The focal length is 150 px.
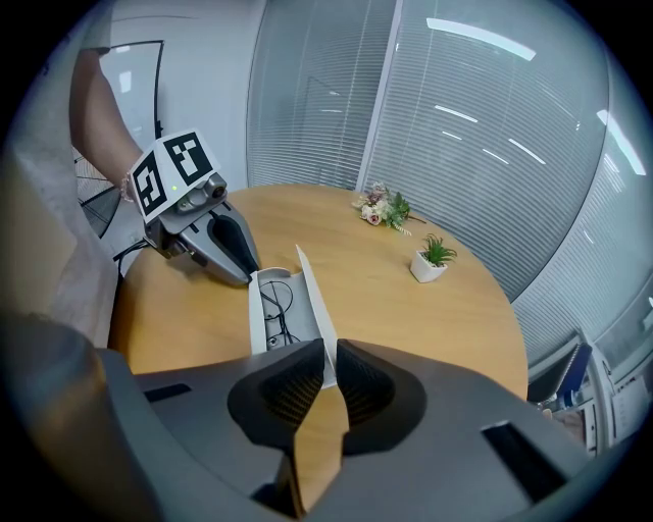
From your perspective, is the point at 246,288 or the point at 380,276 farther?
the point at 380,276

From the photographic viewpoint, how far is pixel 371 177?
75.5 cm

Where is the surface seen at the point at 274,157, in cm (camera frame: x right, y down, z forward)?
(-42.3, -82.9, 105.7)

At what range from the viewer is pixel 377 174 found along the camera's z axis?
2.403ft

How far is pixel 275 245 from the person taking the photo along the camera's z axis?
0.982 feet

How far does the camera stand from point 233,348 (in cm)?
14.5

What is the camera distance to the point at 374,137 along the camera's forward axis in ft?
2.085

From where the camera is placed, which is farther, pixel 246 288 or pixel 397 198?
pixel 397 198

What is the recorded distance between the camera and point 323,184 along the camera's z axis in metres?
0.947

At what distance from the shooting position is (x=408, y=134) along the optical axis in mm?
551

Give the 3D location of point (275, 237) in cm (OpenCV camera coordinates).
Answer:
(-11.3, -5.3, 32.1)

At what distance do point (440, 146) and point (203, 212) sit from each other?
2.869 ft

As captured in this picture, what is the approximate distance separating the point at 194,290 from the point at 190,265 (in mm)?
63

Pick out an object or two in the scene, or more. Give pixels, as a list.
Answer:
- upright lid (312,289)

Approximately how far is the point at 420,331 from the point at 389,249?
0.212m

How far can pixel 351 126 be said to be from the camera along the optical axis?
0.677m

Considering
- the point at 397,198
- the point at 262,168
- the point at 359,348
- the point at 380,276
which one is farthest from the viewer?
the point at 262,168

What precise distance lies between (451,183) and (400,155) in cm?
27.5
